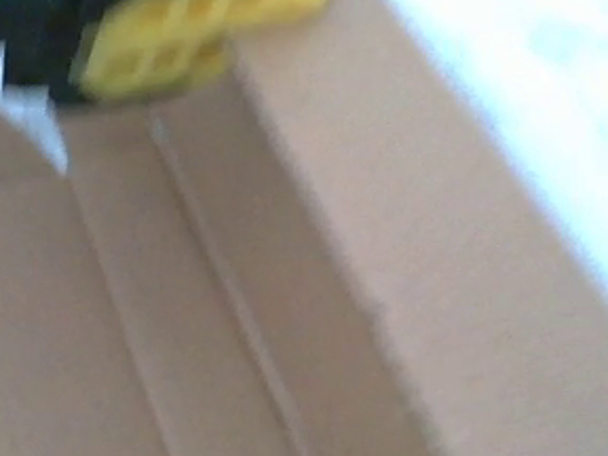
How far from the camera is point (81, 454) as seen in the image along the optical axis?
28.8 cm

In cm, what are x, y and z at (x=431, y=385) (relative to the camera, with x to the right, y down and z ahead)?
(2.1, 2.7, 14.2)

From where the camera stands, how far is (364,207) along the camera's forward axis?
167 millimetres

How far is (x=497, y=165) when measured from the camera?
176mm

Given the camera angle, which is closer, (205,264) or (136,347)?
(136,347)

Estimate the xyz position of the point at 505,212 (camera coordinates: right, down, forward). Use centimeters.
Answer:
(3.8, -0.3, 16.8)

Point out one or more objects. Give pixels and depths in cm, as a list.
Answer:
- box (509, 412): 13.9 cm

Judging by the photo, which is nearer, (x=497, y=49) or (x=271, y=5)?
(x=271, y=5)

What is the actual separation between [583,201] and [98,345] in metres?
0.234

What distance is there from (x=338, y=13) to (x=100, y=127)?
0.221 meters

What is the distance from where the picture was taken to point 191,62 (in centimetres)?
20.1

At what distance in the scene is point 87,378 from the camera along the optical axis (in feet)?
1.015

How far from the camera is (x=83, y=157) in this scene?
387 millimetres

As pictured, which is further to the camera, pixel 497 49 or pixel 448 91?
pixel 497 49

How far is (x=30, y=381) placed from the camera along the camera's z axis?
305 mm

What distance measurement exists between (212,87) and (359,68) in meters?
0.041

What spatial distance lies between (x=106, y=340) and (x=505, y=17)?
0.303 metres

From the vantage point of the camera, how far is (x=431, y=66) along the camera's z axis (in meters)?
0.195
